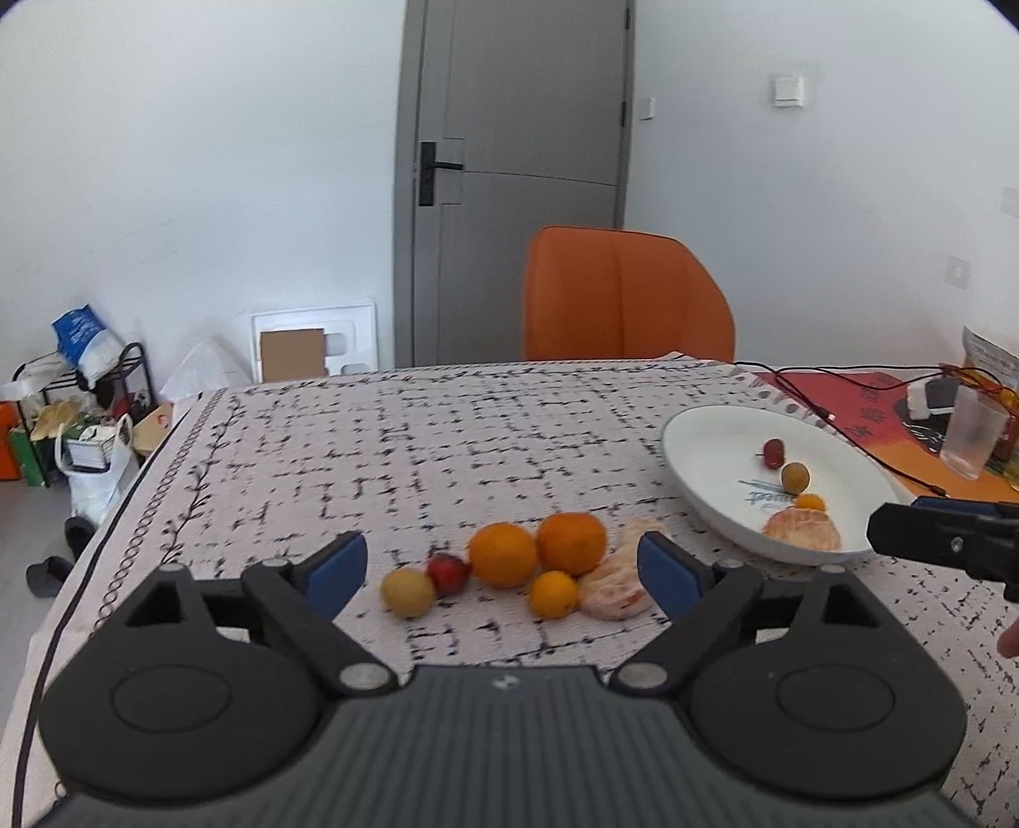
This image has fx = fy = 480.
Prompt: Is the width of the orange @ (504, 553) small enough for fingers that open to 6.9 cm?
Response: yep

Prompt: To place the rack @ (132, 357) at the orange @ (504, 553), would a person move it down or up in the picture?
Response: down

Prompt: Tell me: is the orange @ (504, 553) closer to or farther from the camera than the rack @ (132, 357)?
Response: closer

